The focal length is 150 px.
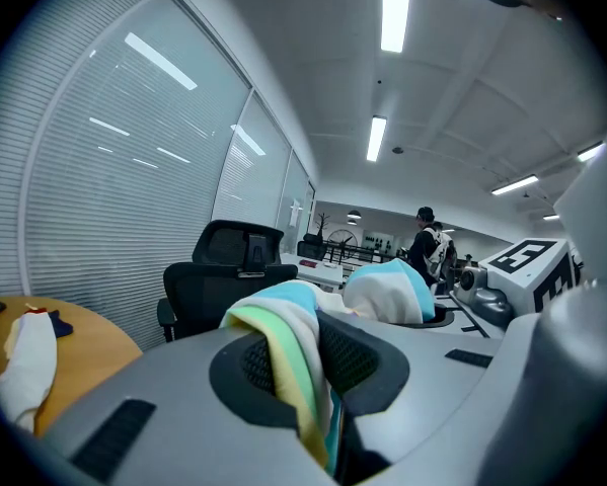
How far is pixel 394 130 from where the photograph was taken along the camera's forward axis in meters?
2.097

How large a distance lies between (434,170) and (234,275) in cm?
451.0

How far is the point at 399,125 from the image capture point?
193.6cm

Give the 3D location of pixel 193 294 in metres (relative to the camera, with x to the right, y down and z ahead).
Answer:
(-0.338, 0.160, 0.398)

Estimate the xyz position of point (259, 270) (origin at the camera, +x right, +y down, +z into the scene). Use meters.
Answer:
(-0.147, 0.095, 0.502)

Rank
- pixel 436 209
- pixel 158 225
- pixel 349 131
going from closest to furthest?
1. pixel 158 225
2. pixel 349 131
3. pixel 436 209

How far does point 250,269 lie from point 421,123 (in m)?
3.148

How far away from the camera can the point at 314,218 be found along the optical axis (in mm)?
3766

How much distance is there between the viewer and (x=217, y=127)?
0.782 meters

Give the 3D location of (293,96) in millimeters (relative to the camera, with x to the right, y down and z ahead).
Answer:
(-126, -1895, 1504)

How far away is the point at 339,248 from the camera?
3418mm

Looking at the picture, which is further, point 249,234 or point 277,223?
point 277,223

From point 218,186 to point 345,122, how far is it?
8.360 ft

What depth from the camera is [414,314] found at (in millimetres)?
101

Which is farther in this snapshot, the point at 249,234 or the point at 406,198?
the point at 406,198

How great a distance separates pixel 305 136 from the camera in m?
2.202

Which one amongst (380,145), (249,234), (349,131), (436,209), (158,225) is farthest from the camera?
(436,209)

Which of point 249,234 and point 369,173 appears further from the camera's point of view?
point 369,173

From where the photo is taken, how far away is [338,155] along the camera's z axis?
3295mm

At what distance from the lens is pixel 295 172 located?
2.208 metres

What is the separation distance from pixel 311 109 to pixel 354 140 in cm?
104.8

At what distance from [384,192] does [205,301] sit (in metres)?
3.885

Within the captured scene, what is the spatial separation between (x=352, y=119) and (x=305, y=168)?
1.210 metres
